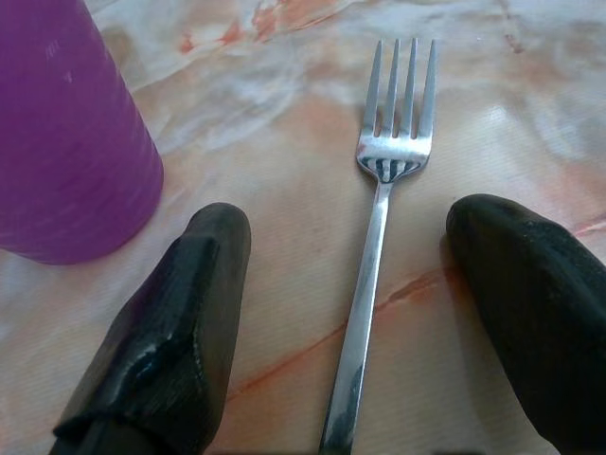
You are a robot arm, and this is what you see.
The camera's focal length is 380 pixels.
[request] How far are the cup at pixel (66, 133) and the silver fork at pixel (374, 255) from each other? (in m)
[reply] 0.076
[request] Compare pixel (401, 176) with the cup at pixel (66, 133): which one is closer to the camera?
[reply] cup at pixel (66, 133)
[request] In the actual world, pixel (321, 294) is how far from pixel (401, 176)? (in m)
[reply] 0.043
[request] Range to the silver fork at pixel (374, 255)? (in m)
[reply] 0.098
